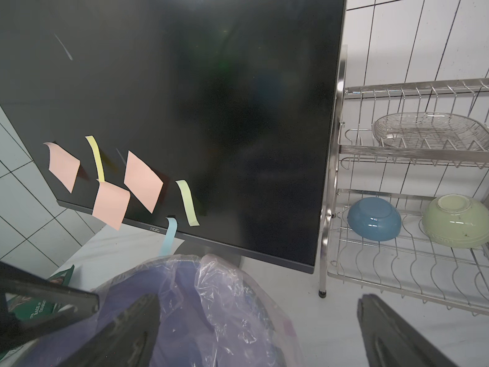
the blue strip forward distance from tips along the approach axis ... 8.9 in.
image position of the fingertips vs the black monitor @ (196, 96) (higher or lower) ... Lower.
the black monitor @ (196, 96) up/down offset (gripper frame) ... Up by 2.6 in.
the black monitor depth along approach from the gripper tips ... 7.7 in.
